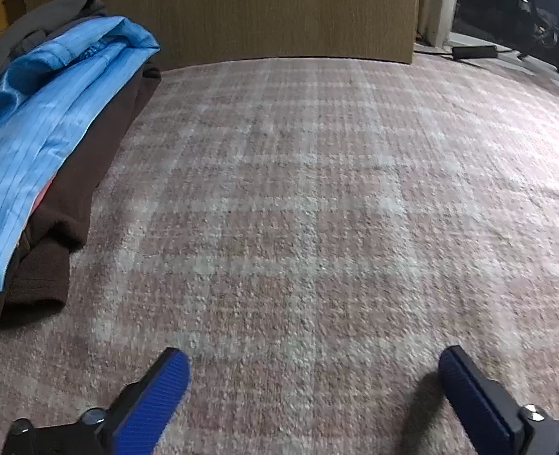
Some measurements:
Could you figure out which of the spot at pixel (509, 403) and the spot at pixel (166, 262) is farther away?
The spot at pixel (166, 262)
Depth to the spot at pixel (91, 261), please. Give it in centimeters.
Around 15.8 cm
How much is the distance from the spot at pixel (403, 287) to the spot at pixel (509, 403)? Give it in centimeters.
Around 7.5 cm
